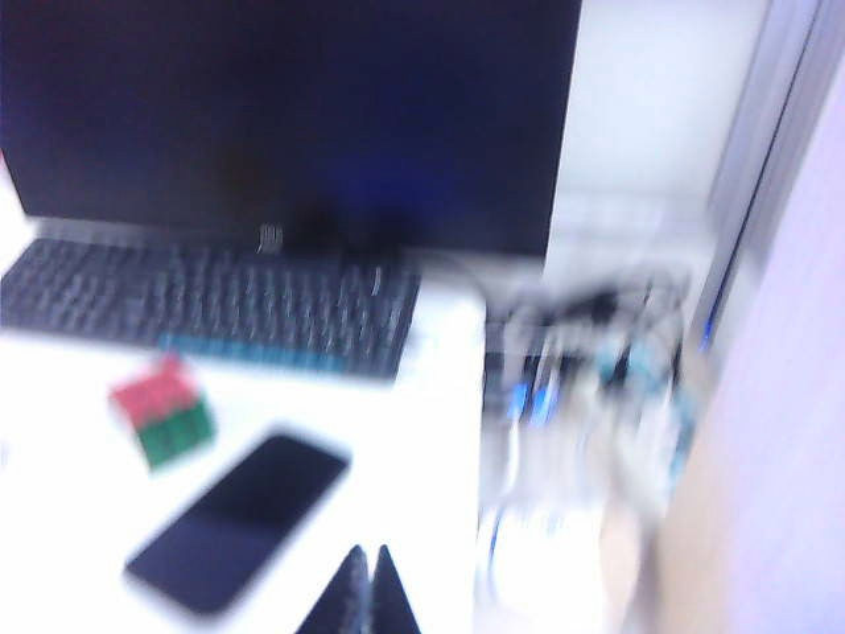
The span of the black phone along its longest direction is 14.0 cm.
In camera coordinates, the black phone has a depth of 39.5 cm.
